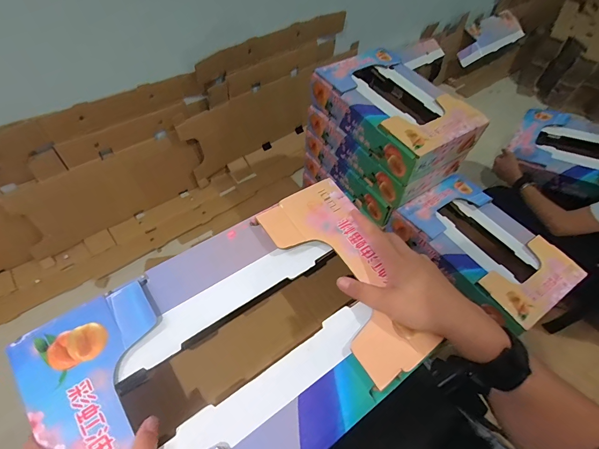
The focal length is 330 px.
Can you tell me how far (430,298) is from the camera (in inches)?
13.67

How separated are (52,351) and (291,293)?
27.3cm

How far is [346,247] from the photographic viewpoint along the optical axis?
41.3cm

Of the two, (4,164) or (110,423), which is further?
(4,164)

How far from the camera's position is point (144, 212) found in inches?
48.18

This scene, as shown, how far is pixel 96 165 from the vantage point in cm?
102.8

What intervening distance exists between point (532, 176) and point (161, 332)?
1.30 metres

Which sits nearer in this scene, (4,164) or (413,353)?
(413,353)

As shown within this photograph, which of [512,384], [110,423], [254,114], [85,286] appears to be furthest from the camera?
[254,114]

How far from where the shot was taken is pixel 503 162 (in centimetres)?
116.0

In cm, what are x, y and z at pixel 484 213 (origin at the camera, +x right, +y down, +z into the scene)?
(50.9, -3.0, 90.3)

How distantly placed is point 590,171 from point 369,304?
1113 millimetres

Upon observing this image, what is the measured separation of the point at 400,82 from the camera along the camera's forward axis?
910 mm

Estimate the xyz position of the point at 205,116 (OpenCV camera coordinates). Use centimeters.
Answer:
(-33.6, -38.5, 116.6)

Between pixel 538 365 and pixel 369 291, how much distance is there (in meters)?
0.19

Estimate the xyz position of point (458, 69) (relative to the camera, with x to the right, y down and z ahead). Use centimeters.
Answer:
(92.1, -89.7, 190.1)

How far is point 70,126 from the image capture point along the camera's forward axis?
0.91 metres

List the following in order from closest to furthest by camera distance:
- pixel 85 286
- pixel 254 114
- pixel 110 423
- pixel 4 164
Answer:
pixel 110 423 → pixel 4 164 → pixel 85 286 → pixel 254 114

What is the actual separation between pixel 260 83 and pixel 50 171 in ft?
2.43

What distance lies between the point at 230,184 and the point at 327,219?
3.224ft

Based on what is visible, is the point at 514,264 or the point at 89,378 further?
the point at 514,264

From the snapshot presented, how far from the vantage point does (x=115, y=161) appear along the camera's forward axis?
106.3cm

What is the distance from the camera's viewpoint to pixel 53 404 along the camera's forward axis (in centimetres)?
30.0
